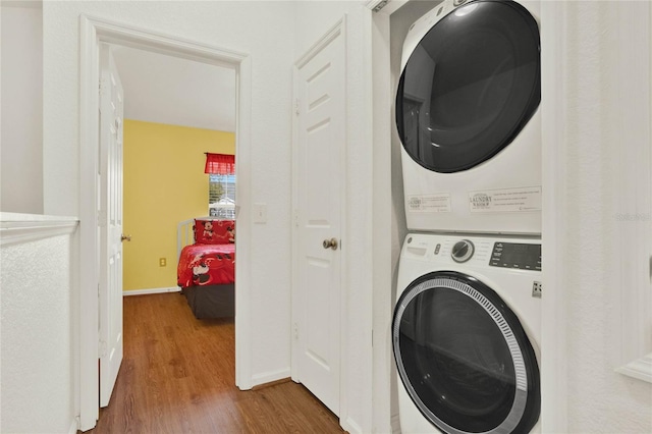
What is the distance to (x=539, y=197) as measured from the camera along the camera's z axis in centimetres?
90

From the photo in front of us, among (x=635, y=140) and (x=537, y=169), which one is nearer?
(x=635, y=140)

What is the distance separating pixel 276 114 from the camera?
7.06 feet

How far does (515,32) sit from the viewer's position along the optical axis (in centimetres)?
94

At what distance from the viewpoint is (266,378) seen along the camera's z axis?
2.08m

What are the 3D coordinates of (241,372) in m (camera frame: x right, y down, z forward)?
(-0.49, 0.91, 2.02)

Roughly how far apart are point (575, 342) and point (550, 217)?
286 millimetres

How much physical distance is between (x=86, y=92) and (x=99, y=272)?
2.97ft

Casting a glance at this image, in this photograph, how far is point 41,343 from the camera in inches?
43.7

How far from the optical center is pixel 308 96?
2041mm

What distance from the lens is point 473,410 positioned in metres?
1.02

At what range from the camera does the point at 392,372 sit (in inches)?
57.5

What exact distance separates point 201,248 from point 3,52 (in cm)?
261

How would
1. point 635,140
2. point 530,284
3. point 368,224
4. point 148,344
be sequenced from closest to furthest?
point 635,140, point 530,284, point 368,224, point 148,344

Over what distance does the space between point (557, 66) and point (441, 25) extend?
1.67 feet

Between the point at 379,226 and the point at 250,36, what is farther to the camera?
the point at 250,36

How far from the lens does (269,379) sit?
209cm

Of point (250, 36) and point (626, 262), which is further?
point (250, 36)

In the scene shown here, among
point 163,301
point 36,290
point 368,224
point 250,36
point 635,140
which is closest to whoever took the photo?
point 635,140

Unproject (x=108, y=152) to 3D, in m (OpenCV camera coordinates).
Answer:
(-1.19, -0.35, 1.88)

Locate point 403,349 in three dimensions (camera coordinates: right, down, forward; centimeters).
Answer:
(29, 50, 128)

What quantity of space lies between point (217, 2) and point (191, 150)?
3.31 m

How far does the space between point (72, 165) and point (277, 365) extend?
1568 millimetres
